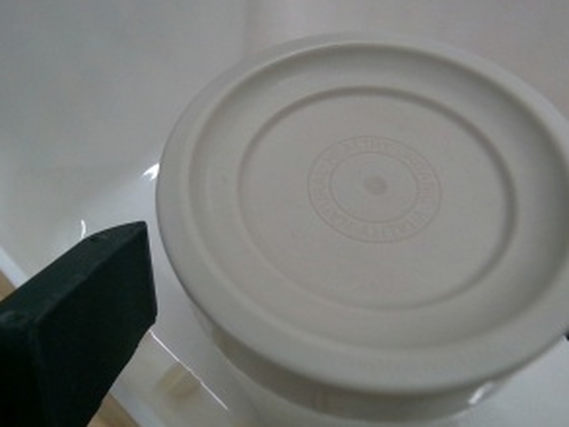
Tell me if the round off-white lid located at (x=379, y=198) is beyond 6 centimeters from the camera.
Yes
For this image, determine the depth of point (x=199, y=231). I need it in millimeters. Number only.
70
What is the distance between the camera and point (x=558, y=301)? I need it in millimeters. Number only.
59
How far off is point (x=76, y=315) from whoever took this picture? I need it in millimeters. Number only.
67
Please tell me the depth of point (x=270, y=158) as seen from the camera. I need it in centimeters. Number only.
8.4
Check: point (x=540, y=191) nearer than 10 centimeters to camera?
Yes
